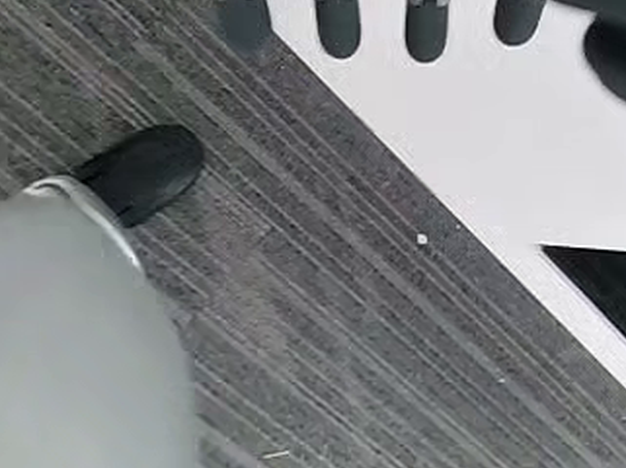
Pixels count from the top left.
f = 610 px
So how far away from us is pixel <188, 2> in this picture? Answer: Around 59.1 cm.
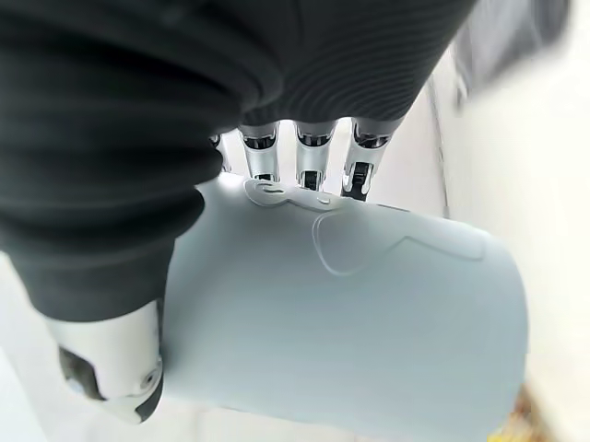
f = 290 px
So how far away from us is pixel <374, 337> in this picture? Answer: Around 9.7 cm.
